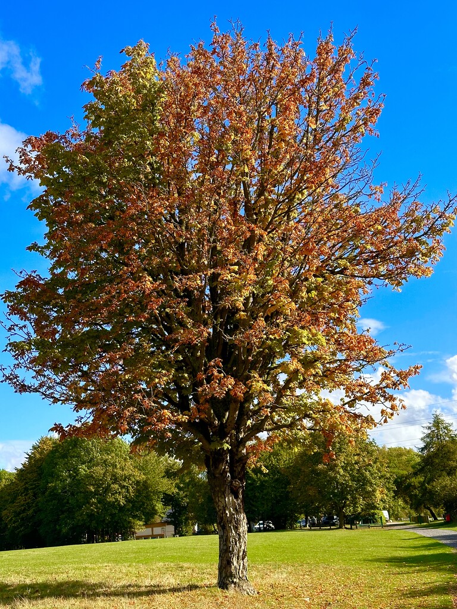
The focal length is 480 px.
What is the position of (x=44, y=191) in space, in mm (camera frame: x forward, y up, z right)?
(14172, 3338, -5435)

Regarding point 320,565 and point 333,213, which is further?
point 320,565

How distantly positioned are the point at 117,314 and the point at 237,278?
3583mm

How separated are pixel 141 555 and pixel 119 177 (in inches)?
941

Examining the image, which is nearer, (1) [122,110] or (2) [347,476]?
(1) [122,110]

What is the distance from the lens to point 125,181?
13477 mm

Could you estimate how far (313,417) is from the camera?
13320 millimetres

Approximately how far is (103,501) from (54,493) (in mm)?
6762

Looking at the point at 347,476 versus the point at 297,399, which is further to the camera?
the point at 347,476

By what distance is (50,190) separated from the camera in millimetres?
13703

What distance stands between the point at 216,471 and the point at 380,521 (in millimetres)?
73024

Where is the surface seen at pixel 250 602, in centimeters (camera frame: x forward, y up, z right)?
(1255, -781, 57)

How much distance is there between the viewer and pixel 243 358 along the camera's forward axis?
1413 cm

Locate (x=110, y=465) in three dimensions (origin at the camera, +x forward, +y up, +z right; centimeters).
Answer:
(5969, -2014, -1473)

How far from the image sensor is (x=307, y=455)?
192 feet

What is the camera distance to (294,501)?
6506 cm

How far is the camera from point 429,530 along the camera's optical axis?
47.8 meters

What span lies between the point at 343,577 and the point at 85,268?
14.7 metres

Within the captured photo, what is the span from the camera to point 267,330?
12.3m

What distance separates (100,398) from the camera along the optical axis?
12.0 m

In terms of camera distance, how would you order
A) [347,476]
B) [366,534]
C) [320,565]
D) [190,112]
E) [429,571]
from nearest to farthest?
[190,112], [429,571], [320,565], [366,534], [347,476]

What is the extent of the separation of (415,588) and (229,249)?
11.9m

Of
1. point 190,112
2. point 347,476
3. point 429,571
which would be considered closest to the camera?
point 190,112
